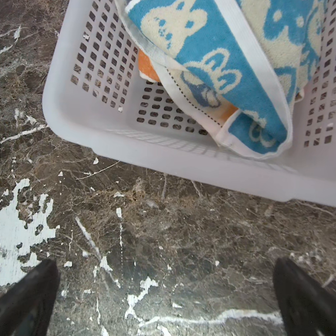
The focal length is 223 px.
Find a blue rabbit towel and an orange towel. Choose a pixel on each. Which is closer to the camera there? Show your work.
Blue rabbit towel: at (209, 48), depth ≈ 20.5 cm
Orange towel: at (146, 66), depth ≈ 27.3 cm
Comparison: 20.5 < 27.3
Answer: blue rabbit towel
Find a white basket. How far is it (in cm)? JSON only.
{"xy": [226, 181], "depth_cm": 15.0}
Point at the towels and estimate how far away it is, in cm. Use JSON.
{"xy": [277, 13], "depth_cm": 18.8}
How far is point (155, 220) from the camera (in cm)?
25.8
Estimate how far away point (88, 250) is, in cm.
26.8
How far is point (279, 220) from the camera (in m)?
0.230
